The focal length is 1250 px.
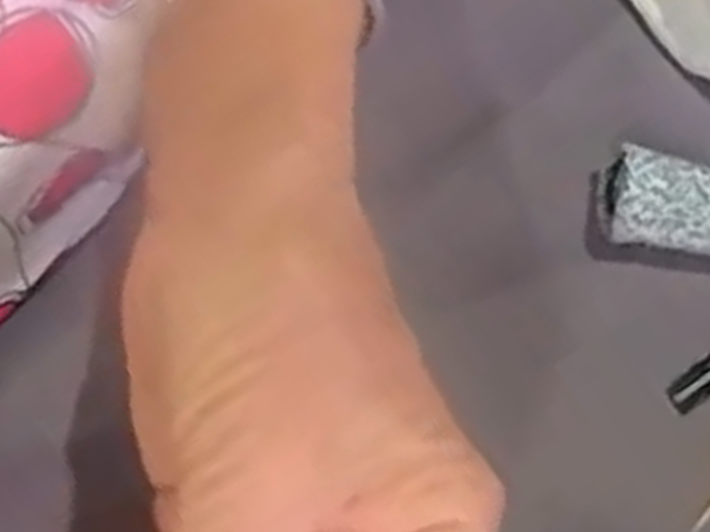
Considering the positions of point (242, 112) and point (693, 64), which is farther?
point (693, 64)

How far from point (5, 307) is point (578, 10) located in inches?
7.02

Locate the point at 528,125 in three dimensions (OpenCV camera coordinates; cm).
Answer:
(4.8, -3.9, 34.4)

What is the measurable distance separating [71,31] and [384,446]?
0.359 feet

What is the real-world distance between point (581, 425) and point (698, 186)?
69 millimetres

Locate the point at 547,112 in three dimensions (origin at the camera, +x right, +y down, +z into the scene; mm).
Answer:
(53, -42, 346)

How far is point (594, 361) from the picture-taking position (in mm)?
319

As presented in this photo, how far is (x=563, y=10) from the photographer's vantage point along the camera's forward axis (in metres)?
0.36

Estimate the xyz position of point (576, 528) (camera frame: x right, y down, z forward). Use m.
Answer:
(0.053, 0.062, 0.299)

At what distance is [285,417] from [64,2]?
10.1 cm

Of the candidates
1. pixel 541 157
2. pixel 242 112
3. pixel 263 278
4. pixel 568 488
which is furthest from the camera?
pixel 541 157

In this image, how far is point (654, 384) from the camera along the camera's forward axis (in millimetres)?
318

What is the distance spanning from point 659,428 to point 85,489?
142 millimetres

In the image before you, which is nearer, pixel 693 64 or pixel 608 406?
pixel 608 406

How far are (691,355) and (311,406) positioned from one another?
0.14 meters

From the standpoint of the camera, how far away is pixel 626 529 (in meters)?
0.30

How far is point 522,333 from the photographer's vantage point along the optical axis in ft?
1.05

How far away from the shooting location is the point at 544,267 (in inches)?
12.94

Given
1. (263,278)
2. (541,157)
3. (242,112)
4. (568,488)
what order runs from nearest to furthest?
(263,278), (242,112), (568,488), (541,157)

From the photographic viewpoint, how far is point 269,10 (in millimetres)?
263

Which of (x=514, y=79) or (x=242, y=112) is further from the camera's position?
(x=514, y=79)

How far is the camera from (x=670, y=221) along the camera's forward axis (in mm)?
319

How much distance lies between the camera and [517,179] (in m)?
0.34
